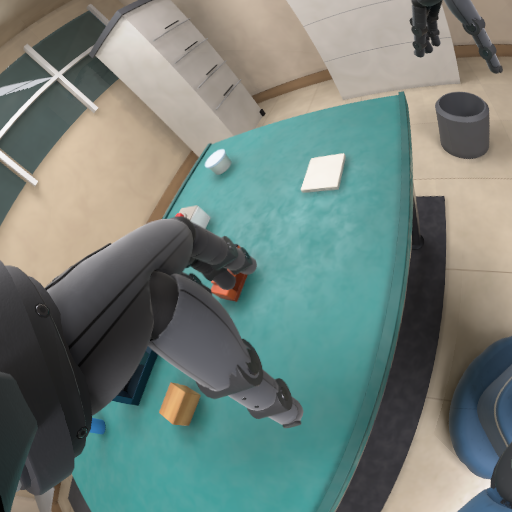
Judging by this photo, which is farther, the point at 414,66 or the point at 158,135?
the point at 158,135

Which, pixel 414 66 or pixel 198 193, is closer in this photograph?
pixel 198 193

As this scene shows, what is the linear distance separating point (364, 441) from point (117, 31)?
3.101 meters

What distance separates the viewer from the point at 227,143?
1.076 meters

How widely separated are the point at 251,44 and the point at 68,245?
122.23 inches

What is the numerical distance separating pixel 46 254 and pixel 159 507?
99.06 inches

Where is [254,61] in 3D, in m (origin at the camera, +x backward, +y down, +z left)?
(-2.718, -2.482, 0.019)

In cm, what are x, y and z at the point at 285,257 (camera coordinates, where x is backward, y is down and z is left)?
(-57.2, 0.3, -6.4)

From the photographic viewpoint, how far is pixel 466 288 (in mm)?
926

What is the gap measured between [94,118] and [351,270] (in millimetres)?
3058

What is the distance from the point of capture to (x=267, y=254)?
0.607 metres

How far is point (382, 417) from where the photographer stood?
0.870 meters

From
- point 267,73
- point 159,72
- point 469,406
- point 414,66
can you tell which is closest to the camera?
point 469,406

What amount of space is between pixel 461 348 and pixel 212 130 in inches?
112.76

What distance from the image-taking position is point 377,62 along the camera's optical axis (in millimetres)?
1691

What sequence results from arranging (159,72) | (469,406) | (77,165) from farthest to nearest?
(77,165)
(159,72)
(469,406)

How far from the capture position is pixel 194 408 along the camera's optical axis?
489mm

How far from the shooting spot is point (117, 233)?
8.597 ft

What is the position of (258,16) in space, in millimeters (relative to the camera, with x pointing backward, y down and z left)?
(-2103, -2712, -28)

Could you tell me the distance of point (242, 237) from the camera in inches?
27.09

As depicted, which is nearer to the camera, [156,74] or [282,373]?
[282,373]

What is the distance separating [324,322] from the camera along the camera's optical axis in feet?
1.460

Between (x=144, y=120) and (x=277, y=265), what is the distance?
10.090 ft
